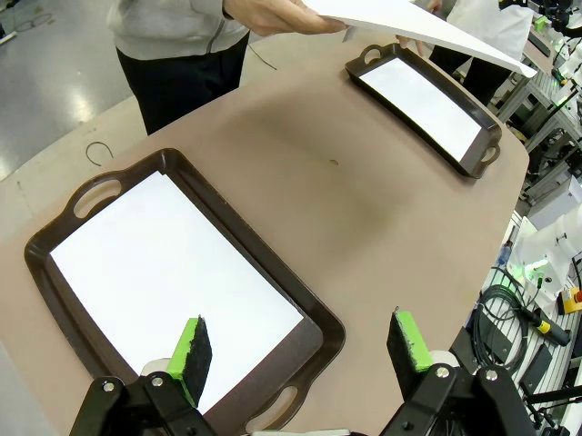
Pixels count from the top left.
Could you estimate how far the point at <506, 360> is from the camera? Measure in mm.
about 607 millimetres
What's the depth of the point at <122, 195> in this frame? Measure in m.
about 0.448 metres
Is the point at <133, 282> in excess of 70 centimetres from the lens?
no
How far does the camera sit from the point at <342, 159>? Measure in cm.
about 57.8 centimetres
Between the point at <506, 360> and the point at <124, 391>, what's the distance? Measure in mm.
about 815 millimetres
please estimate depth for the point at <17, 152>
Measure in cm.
about 133.0 centimetres
